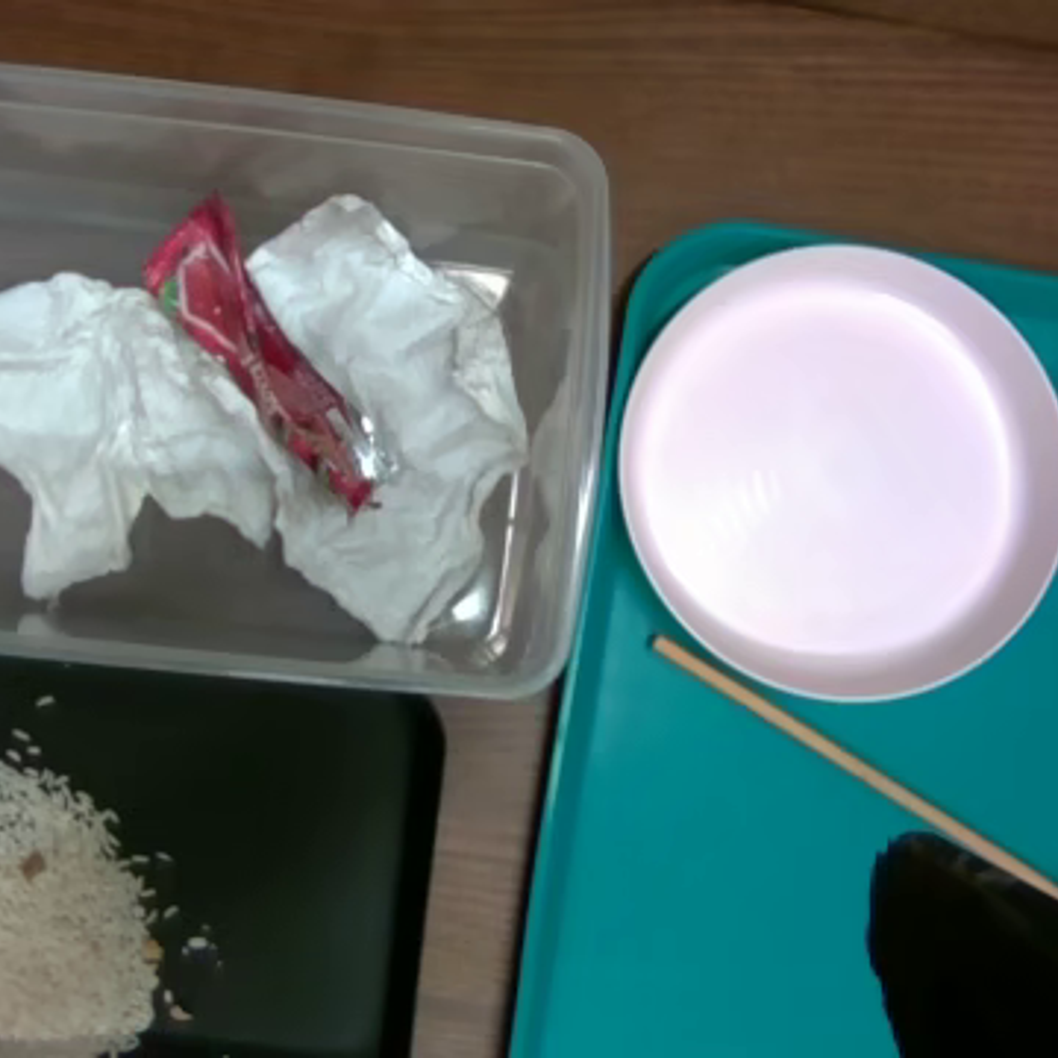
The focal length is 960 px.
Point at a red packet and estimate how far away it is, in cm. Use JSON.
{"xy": [198, 280], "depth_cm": 36.3}
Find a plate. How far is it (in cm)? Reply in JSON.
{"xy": [844, 442], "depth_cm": 40.9}
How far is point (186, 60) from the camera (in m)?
0.42
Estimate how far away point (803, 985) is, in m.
0.39
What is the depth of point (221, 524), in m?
0.40
